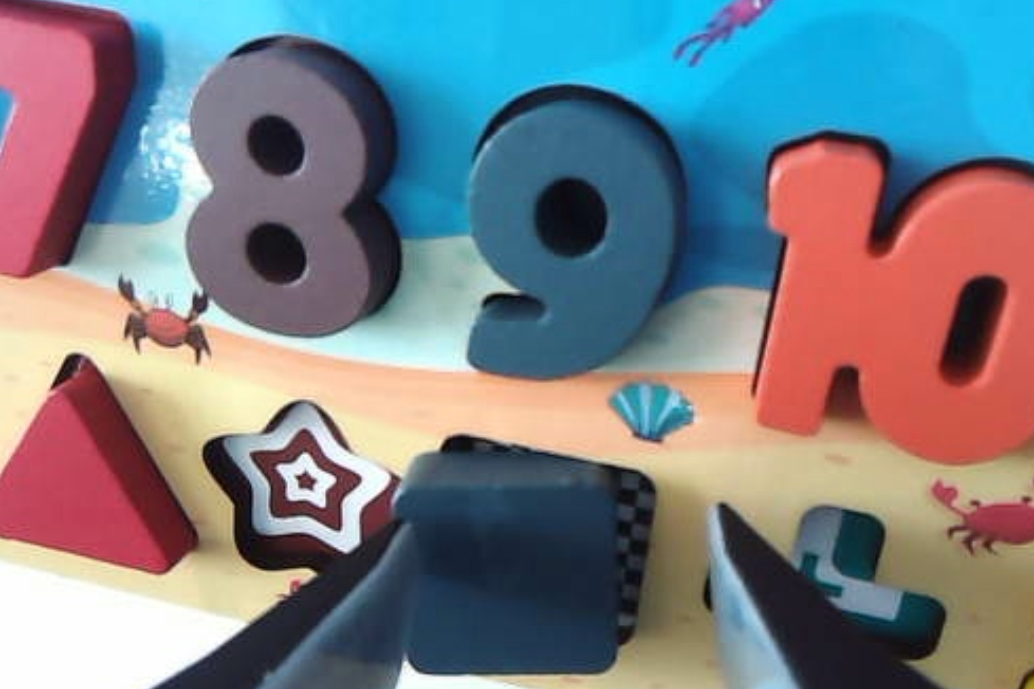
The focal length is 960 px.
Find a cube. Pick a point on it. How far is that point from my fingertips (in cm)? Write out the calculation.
Where the fingertips would meet: pixel (559, 539), depth ≈ 13.7 cm
Cube: pixel (514, 559), depth ≈ 14.0 cm
Ahead = object depth - fingertip depth = 14.0 - 13.7 = 0.3 cm
Right of the fingertips ≈ -0.7 cm
Down from the fingertips ≈ 0.3 cm
Straight-line distance = √(ahead² + right² + down²) = √(0.3² + (-0.7)² + 0.3²) = 0.8 cm
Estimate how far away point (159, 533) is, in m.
0.16
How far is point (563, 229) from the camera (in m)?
0.13
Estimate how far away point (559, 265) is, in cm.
12.6
